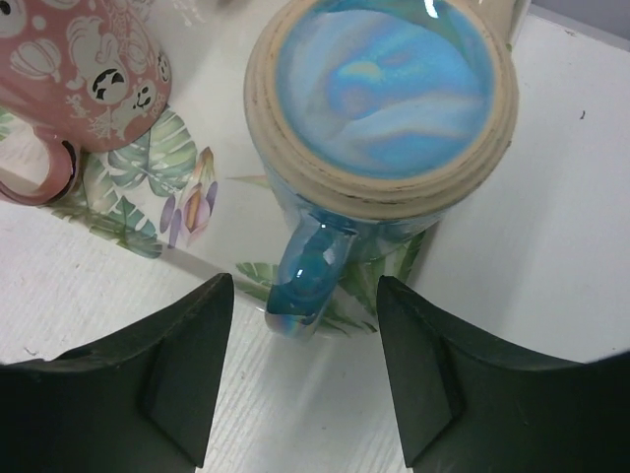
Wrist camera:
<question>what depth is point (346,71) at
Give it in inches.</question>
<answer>4.5 in.</answer>
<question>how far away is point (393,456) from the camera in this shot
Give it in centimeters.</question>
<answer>19.8 cm.</answer>
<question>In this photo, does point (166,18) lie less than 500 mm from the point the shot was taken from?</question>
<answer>Yes.</answer>
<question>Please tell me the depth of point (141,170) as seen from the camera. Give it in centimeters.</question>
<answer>23.0 cm.</answer>
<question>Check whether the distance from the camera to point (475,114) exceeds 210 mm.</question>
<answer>No.</answer>
